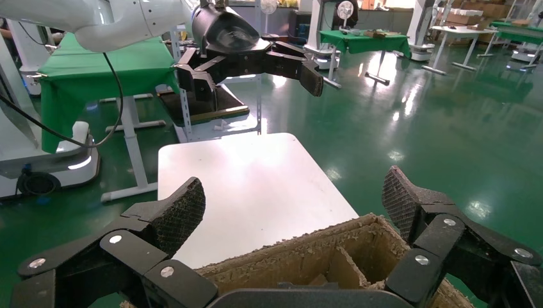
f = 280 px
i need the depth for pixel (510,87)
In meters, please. 3.89 meters
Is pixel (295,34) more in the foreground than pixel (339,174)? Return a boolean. False
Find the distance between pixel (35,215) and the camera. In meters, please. 1.55 meters
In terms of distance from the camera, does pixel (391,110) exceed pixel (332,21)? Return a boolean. False
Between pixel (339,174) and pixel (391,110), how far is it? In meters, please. 1.47 meters
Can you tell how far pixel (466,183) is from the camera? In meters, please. 2.07 meters
